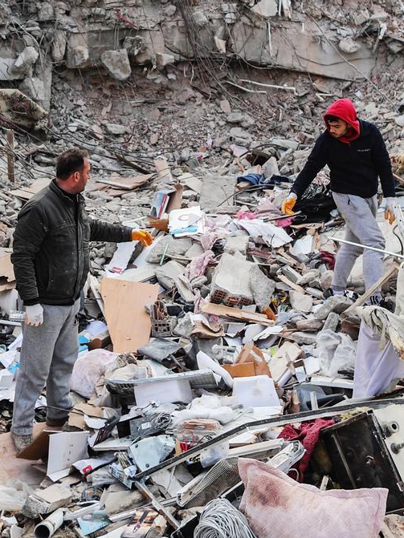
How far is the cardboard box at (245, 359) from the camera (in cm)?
505.1
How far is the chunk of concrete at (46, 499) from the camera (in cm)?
375.6
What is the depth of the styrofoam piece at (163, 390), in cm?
460.2
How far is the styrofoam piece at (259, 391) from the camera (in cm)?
458.6
